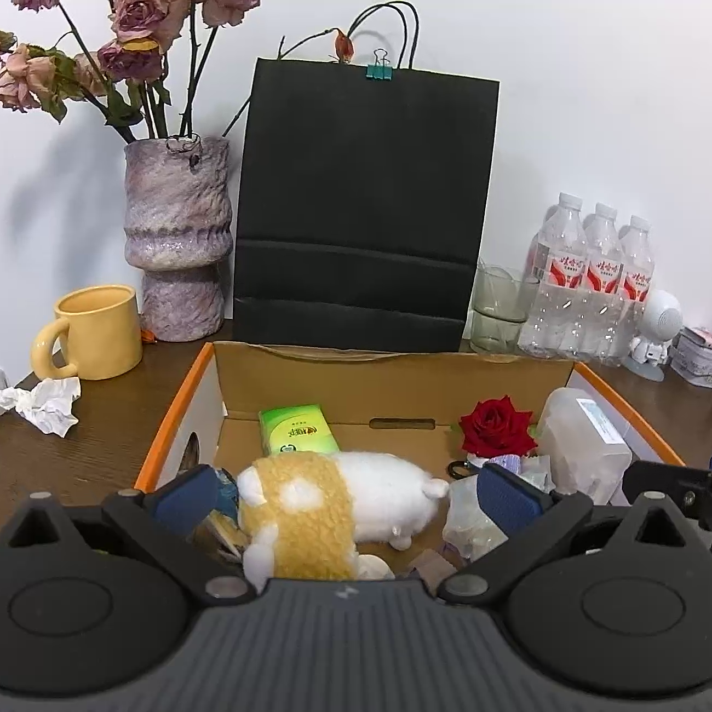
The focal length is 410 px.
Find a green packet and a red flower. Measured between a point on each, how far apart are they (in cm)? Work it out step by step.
Green packet: at (290, 429), depth ≈ 29.8 cm
Red flower: at (494, 429), depth ≈ 28.2 cm
Offset across the image ≈ 14.8 cm
Depth offset = 29.8 - 28.2 = 1.6 cm
Distance = √(offset across the image² + depth offset²) = √(14.8² + 1.6²) = 14.9 cm
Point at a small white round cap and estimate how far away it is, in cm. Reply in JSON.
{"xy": [567, 201], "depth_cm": 43.7}
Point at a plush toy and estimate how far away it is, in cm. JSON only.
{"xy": [305, 510], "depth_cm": 18.8}
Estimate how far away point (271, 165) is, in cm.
36.8
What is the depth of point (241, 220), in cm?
39.1
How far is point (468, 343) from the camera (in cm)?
53.5
